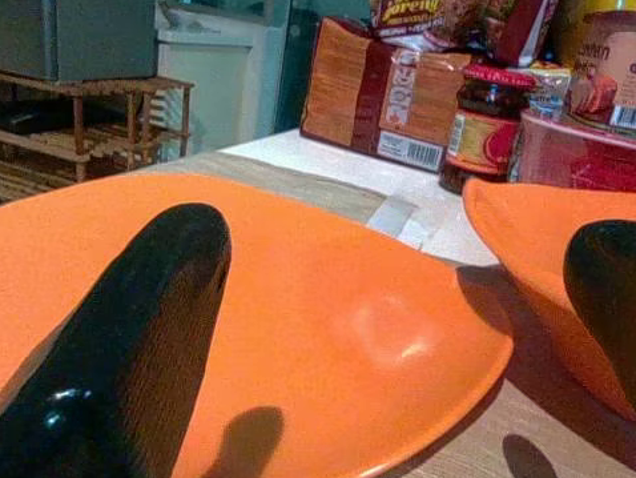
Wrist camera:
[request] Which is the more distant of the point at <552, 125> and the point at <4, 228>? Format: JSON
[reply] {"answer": "point at <552, 125>"}
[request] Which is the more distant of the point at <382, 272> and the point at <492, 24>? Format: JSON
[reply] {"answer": "point at <492, 24>"}
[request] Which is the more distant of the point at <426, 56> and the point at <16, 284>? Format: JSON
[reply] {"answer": "point at <426, 56>"}
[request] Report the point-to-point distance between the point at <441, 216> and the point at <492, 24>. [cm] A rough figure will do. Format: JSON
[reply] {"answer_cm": 19}
